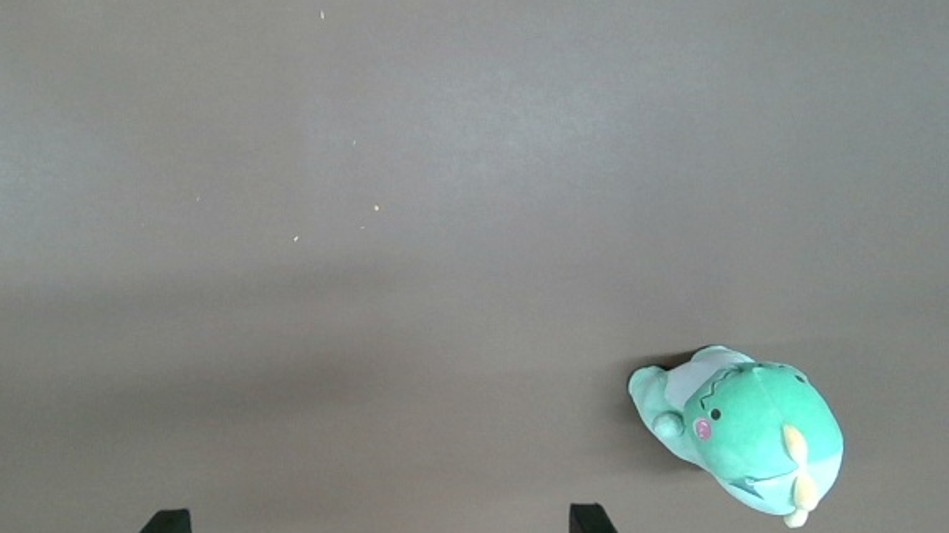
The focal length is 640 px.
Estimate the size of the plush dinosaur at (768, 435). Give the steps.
Actual size ≈ 15.1 cm
Edges: (675, 368), (832, 481)
Size in the image = √((832 - 675)² + (481 - 368)²) = 193 px
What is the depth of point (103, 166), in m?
0.587
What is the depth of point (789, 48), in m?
0.572
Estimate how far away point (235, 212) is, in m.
0.595
